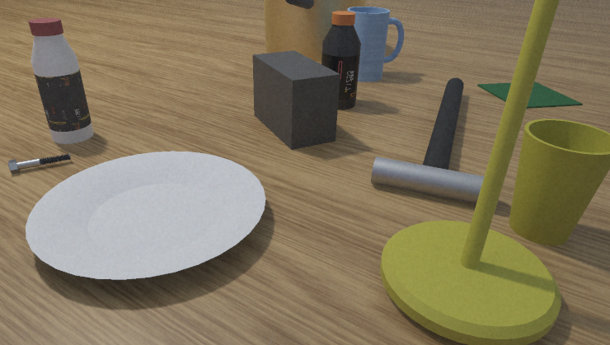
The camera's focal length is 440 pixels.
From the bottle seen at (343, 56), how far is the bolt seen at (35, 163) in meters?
0.378 m.

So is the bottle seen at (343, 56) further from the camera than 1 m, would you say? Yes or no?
No.

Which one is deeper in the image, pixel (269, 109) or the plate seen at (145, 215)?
Pixel (269, 109).

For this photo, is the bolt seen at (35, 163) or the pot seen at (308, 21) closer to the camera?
The bolt.

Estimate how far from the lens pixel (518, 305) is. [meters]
0.277 m.

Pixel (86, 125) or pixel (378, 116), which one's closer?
Pixel (86, 125).

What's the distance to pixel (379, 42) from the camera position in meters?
0.701 m.

